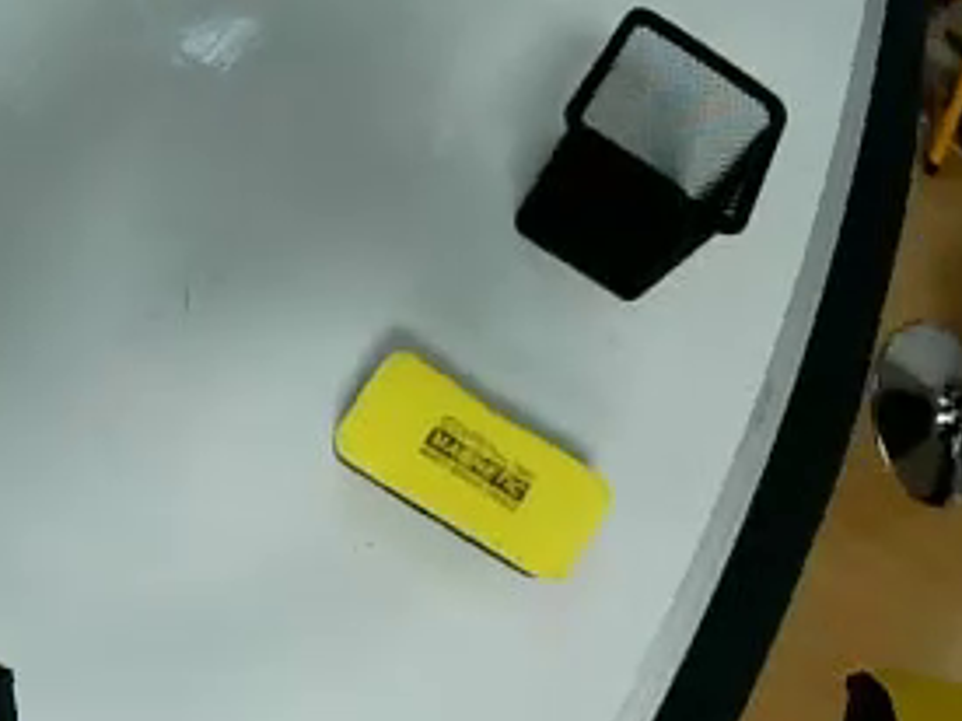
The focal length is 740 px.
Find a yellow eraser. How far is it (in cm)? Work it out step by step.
Position in the image: (418, 432)
Opposite edges: (360, 396), (588, 541)
Span in the image = √((588 - 360)² + (541 - 396)²) = 270 px
Actual span ≈ 10.8 cm
Distance from the camera = focal length · actual span / span in the image = 740 · 10.8 / 270 = 29.6 cm
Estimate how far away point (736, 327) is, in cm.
35.2
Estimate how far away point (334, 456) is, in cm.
31.1
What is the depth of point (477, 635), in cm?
30.2
